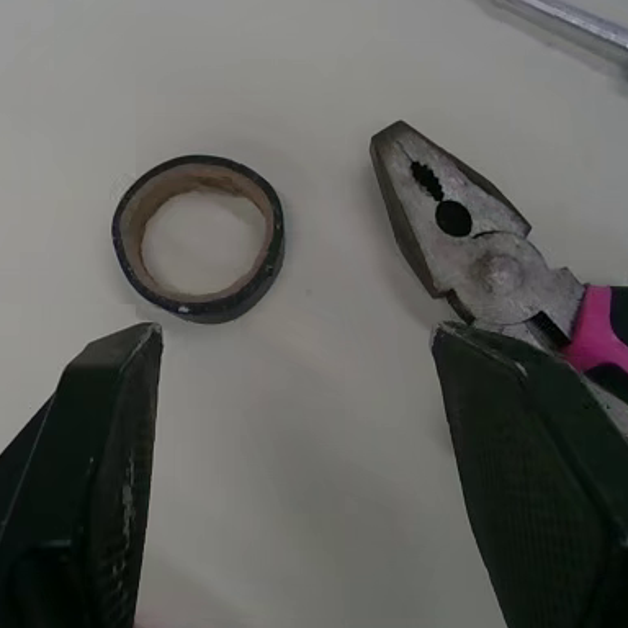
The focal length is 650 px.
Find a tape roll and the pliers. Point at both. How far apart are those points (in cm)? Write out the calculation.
Tape roll: at (192, 172), depth: about 16.4 cm
Pliers: at (460, 233), depth: about 14.7 cm
Offset across the image: about 6.5 cm
Depth offset = 16.4 - 14.7 = 1.7 cm
Distance = sqrt(offset across the image^2 + depth offset^2) = sqrt(6.5^2 + 1.7^2) = 6.7 cm
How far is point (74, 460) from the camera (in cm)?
6.6
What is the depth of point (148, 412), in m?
0.091
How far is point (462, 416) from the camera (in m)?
0.097
